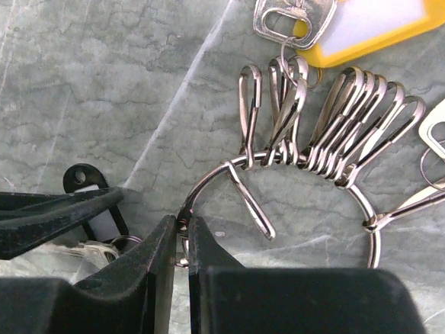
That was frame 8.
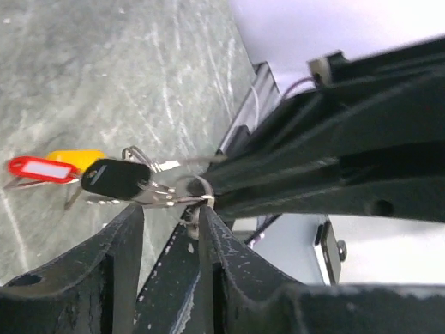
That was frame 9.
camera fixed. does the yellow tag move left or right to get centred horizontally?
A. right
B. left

A

